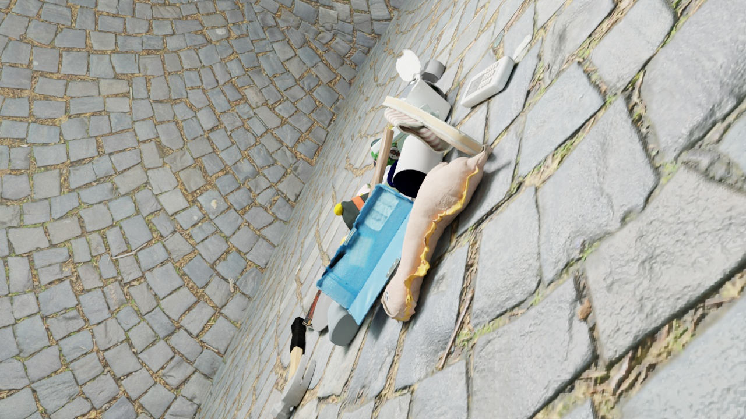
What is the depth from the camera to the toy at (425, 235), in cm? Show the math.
Edge pixels: (485, 148), (399, 321)
Actual size across the line of sight ≈ 28.5 cm
Size in the image = √((485 - 399)² + (321 - 148)²) = 193 px
Focal length ≈ 530 px
Distance from the camera = focal length × actual size / size in the image = 530 × 28.5 / 193 = 78.3 cm
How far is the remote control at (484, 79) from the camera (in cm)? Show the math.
Edge pixels: (460, 101), (514, 65)
Actual size across the line of sight ≈ 11.5 cm
Size in the image = √((514 - 460)² + (101 - 65)²) = 65 px
Distance from the camera = focal length × actual size / size in the image = 530 × 11.5 / 65 = 93.8 cm
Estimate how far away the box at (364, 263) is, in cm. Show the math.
Edge pixels: (403, 194), (338, 304)
Actual size across the line of sight ≈ 22.5 cm
Size in the image = √((403 - 338)² + (304 - 194)²) = 128 px
Distance from the camera = focal length × actual size / size in the image = 530 × 22.5 / 128 = 93.2 cm
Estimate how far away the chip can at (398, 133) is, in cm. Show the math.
Edge pixels: (436, 85), (374, 165)
Actual size across the line of sight ≈ 23.8 cm
Size in the image = √((436 - 374)² + (165 - 85)²) = 101 px
Distance from the camera = focal length × actual size / size in the image = 530 × 23.8 / 101 = 124.9 cm
